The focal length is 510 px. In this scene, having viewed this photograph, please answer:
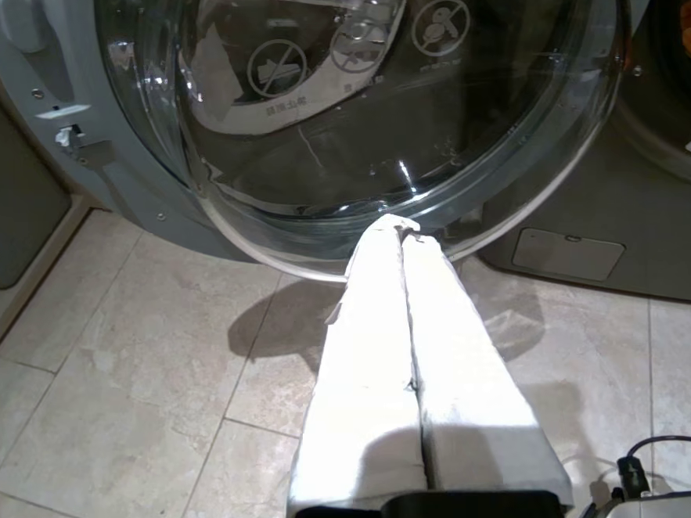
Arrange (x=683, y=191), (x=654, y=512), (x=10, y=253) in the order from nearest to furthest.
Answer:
(x=654, y=512) < (x=683, y=191) < (x=10, y=253)

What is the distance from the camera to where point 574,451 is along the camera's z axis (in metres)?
0.748

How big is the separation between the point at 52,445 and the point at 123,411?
12.1cm

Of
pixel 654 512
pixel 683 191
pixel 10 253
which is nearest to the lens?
pixel 654 512

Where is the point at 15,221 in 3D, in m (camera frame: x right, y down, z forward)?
(-0.601, -0.069, 0.940)

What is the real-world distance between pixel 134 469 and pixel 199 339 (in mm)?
232

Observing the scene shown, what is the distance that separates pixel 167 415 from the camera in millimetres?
843

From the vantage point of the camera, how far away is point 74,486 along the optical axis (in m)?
0.793

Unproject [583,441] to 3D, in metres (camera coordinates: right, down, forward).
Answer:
(0.358, 0.275, 0.754)

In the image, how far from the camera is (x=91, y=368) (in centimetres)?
90.7

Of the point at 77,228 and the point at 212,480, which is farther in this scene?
the point at 77,228

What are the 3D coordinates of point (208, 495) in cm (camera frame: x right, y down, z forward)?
(-20.6, 35.7, 76.6)

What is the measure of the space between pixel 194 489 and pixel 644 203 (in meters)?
0.775

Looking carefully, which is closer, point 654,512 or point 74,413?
point 654,512

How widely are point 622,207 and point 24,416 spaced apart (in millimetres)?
1007

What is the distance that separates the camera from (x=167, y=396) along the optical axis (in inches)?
34.01

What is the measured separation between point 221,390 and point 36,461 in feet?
1.016

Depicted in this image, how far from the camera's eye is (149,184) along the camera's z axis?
44.5 centimetres

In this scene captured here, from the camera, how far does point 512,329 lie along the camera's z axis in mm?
870

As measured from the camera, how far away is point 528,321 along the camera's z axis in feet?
2.868

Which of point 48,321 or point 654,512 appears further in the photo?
point 48,321

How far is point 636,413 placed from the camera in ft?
2.525

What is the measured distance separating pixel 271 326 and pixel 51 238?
494 mm
